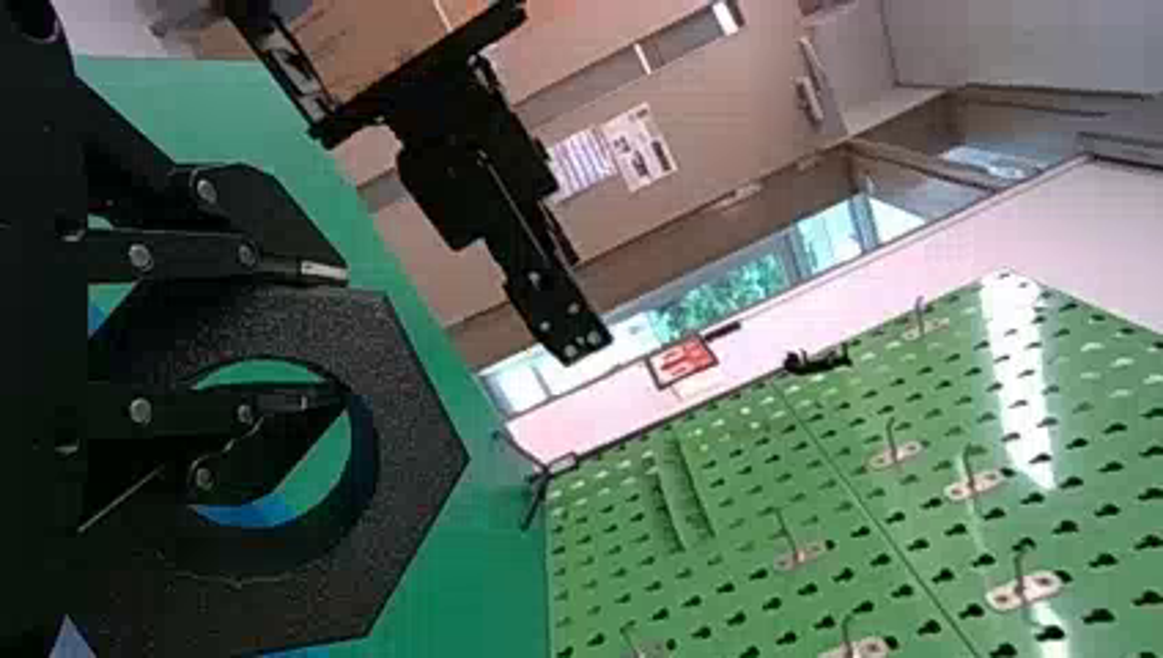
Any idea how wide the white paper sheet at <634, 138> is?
About 8 inches across.
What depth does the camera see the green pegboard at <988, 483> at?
30 inches.
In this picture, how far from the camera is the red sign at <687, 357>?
Around 61 inches.
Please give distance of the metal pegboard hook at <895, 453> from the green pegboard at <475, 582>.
Close to 25 inches.
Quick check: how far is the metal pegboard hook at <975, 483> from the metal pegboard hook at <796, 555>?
Somewhere around 10 inches.
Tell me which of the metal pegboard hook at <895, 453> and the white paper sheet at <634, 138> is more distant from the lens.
I'd go with the white paper sheet.
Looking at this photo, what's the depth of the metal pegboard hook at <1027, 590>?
I'd say 26 inches.
